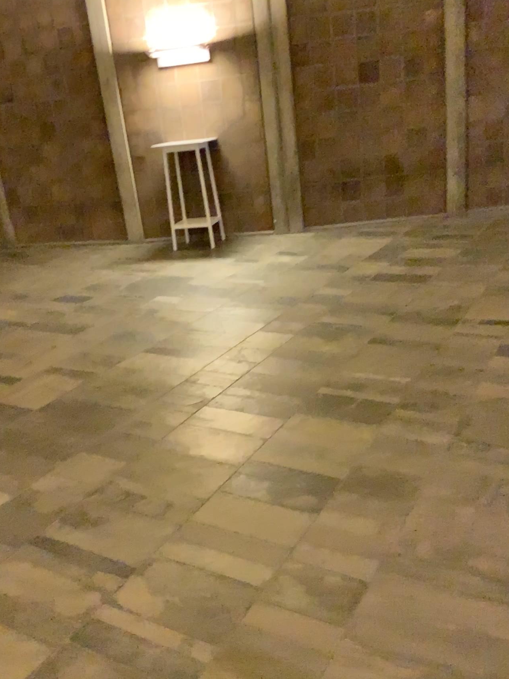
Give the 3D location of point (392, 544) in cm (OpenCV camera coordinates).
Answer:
(47, 69, 217)

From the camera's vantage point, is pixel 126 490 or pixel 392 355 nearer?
pixel 126 490

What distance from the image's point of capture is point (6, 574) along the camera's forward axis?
7.41ft

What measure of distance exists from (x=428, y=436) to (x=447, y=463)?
0.23 metres

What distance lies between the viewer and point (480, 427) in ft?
9.30

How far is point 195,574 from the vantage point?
215 cm

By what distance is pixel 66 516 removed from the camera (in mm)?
2543

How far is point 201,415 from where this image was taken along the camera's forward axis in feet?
10.8

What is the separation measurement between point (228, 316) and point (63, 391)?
55.5 inches

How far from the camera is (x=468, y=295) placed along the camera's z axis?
4.62 metres

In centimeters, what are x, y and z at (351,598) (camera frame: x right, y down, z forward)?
(30, 79, 197)

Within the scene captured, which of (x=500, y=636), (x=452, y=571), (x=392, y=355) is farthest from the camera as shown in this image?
(x=392, y=355)

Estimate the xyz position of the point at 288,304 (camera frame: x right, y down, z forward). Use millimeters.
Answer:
(257, -268, 4843)

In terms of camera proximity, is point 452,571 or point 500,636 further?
point 452,571

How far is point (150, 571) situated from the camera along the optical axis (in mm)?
2192

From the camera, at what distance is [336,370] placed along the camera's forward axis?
362cm

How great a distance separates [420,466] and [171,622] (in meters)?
1.18

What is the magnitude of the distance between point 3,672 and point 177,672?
511mm

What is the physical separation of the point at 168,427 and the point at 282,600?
1359mm

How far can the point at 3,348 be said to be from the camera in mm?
4603

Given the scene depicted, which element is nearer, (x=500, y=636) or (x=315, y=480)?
(x=500, y=636)

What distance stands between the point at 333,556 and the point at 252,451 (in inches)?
32.0

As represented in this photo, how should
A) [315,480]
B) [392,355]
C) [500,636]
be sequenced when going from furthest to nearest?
1. [392,355]
2. [315,480]
3. [500,636]
